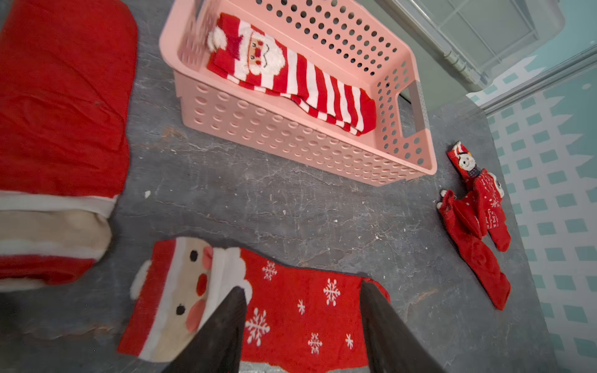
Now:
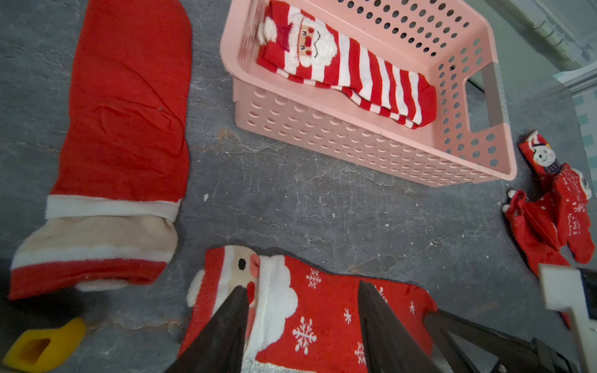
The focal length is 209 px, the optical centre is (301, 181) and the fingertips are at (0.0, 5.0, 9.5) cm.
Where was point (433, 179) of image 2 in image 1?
[374, 178]
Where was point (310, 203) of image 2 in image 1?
[260, 200]
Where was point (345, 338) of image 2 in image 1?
[299, 328]
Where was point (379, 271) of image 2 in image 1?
[329, 264]
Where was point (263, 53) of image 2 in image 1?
[213, 59]
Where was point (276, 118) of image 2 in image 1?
[223, 116]
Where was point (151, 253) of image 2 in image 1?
[77, 249]
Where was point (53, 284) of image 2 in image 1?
out of view
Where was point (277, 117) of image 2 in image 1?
[223, 115]
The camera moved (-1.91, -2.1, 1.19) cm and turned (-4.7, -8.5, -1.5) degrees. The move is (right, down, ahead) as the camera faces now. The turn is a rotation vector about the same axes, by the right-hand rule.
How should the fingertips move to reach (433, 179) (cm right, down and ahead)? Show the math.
Same point in image 1: (374, 178)
Lens distortion: small
With the camera's turn undone = (374, 178) rotated by (4.7, 8.5, 1.5) degrees = (412, 162)
Shift in x = 412 − 433 = -21 px
Pixels from centre = 412 − 301 = 111 px
Depth = (focal length × move right − pixels from centre × move ahead) ÷ shift = (209 × (-1.91) − 111 × 1.19) ÷ (-21) = (-399.19 − 132.09) ÷ (-21) = -531.28 ÷ (-21) = 25.3 cm
Right of the camera = (x − centre x) × depth ÷ focal length = (433 − 301) × 25.3 ÷ 209 = 16.0 cm
Down from the camera = (y − centre y) × depth ÷ focal length = (179 − 181) × 25.3 ÷ 209 = -0.2 cm
Offset = (right, down, depth) − fingertips = (16.0, -0.2, 25.3) − (0.0, 5.0, 9.5) = (16.0, -5.2, 15.8) cm
Would closing now pinch that exact spot? no
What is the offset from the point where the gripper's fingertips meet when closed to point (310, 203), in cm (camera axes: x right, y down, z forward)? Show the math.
Same point in image 1: (260, 200)
Lens distortion: small
With the camera's turn undone = (260, 200) rotated by (4.7, 8.5, 1.5) degrees = (291, 182)
Shift in y = 182 − 203 = -21 px
Pixels from centre = 182 − 181 = 1 px
Depth = (focal length × move down − pixels from centre × move ahead) ÷ shift = (209 × (-2.1) − 1 × 1.19) ÷ (-21) = (-438.9 − 1.19) ÷ (-21) = -440.09 ÷ (-21) = 21.0 cm
Right of the camera = (x − centre x) × depth ÷ focal length = (310 − 301) × 21.0 ÷ 209 = 0.9 cm
Down from the camera = (y − centre y) × depth ÷ focal length = (203 − 181) × 21.0 ÷ 209 = 2.2 cm
Offset = (right, down, depth) − fingertips = (0.9, 2.2, 21.0) − (0.0, 5.0, 9.5) = (0.9, -2.8, 11.5) cm
Would closing now pinch that exact spot? no
